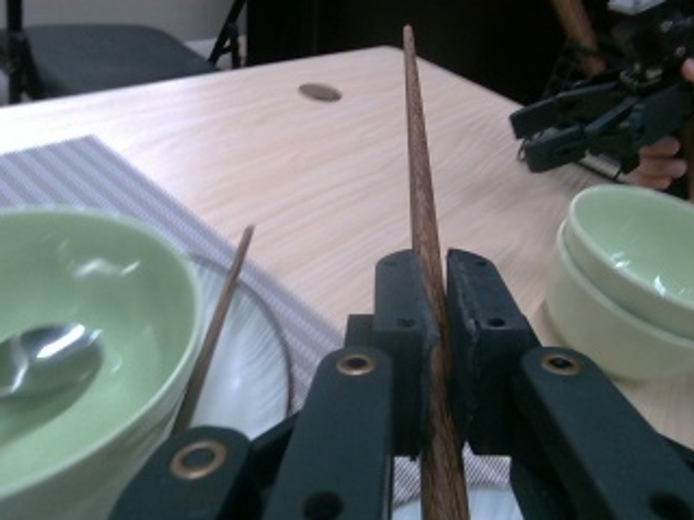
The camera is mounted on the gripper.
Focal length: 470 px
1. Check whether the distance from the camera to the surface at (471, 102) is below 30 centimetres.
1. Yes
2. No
2. No
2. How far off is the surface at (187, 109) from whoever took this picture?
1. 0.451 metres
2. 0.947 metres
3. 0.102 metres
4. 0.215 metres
1. 0.451 metres
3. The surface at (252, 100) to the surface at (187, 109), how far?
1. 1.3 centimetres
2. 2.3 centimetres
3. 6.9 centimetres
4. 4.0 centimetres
3. 6.9 centimetres
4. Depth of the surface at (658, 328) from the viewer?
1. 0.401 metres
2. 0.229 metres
2. 0.229 metres
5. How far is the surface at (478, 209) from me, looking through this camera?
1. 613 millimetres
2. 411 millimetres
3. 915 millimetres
2. 411 millimetres
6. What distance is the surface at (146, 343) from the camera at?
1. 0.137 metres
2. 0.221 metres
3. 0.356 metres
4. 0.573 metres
2. 0.221 metres
